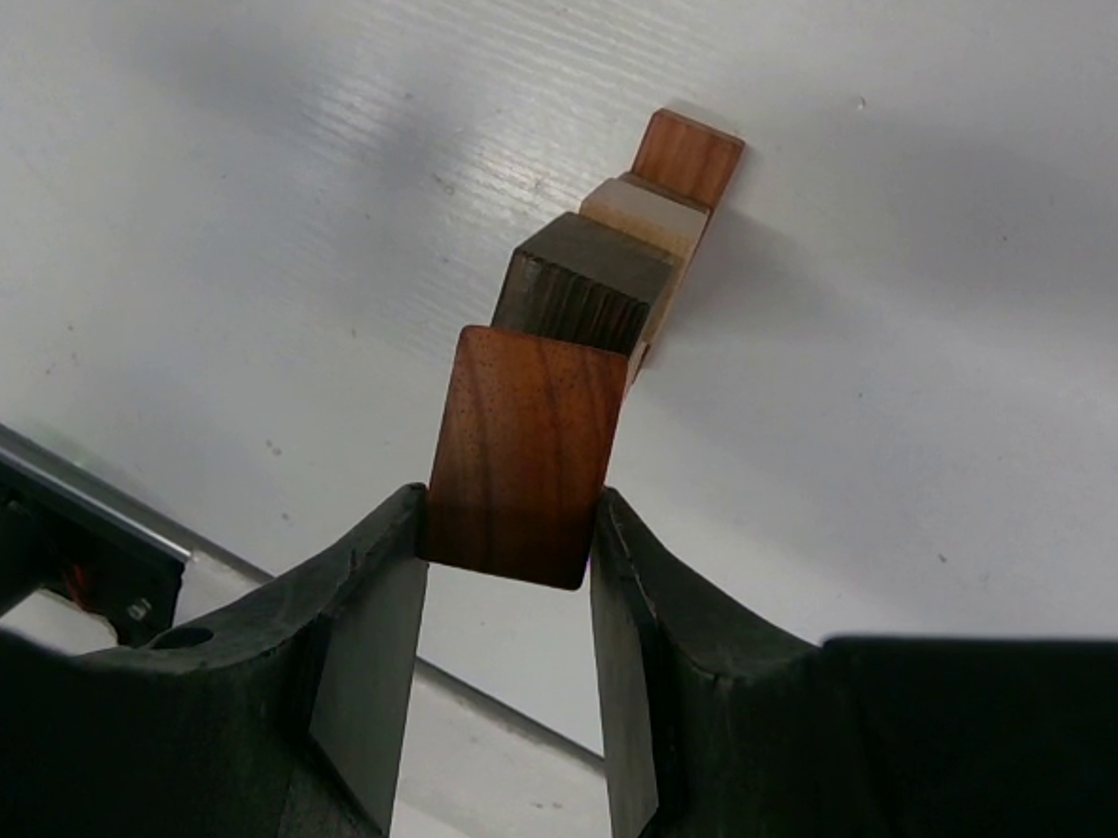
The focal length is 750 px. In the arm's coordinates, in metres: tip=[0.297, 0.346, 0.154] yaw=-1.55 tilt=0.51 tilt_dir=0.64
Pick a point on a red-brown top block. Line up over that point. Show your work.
Red-brown top block: at (524, 443)
Where the gripper would land: (508, 502)
Error right in the image ≈ 0.004 m
Error up in the image ≈ 0.015 m
Image right, in the arm's axes = (cos(yaw), sin(yaw)) = (cos(-1.55), sin(-1.55)) = (0.021, -1.000)
Image up, in the arm's axes = (-sin(yaw), cos(yaw)) = (1.000, 0.021)
Move = error right × image right + error up × image up = 0.004 × (0.021, -1.000) + 0.015 × (1.000, 0.021) = (0.015, -0.004) m
Goal = tip + move = (0.297, 0.346) + (0.015, -0.004) = (0.312, 0.342) m
Distance to move = √(0.015² + (-0.004)²) = 0.016 m
Lined up before moving (within 0.02 m)? 0.016 < 0.02, so yes
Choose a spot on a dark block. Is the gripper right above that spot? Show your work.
Dark block: at (568, 292)
Where the gripper would land: (508, 502)
Error right in the image ≈ 0.006 m
Error up in the image ≈ 0.038 m
Image right, in the arm's axes = (cos(yaw), sin(yaw)) = (cos(-1.55), sin(-1.55)) = (0.021, -1.000)
Image up, in the arm's axes = (-sin(yaw), cos(yaw)) = (1.000, 0.021)
Move = error right × image right + error up × image up = 0.006 × (0.021, -1.000) + 0.038 × (1.000, 0.021) = (0.038, -0.005) m
Goal = tip + move = (0.297, 0.346) + (0.038, -0.005) = (0.335, 0.341) m
Distance to move = √(0.038² + (-0.005)²) = 0.038 m
Lined up (within 0.02 m)? 0.038 ≥ 0.02, so no
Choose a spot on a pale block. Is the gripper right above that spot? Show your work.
Pale block: at (644, 214)
Where the gripper would land: (508, 502)
Error right in the image ≈ 0.011 m
Error up in the image ≈ 0.044 m
Image right, in the arm's axes = (cos(yaw), sin(yaw)) = (cos(-1.55), sin(-1.55)) = (0.021, -1.000)
Image up, in the arm's axes = (-sin(yaw), cos(yaw)) = (1.000, 0.021)
Move = error right × image right + error up × image up = 0.011 × (0.021, -1.000) + 0.044 × (1.000, 0.021) = (0.044, -0.010) m
Goal = tip + move = (0.297, 0.346) + (0.044, -0.010) = (0.341, 0.336) m
Distance to move = √(0.044² + (-0.010)²) = 0.045 m
Lined up (within 0.02 m)? 0.045 ≥ 0.02, so no
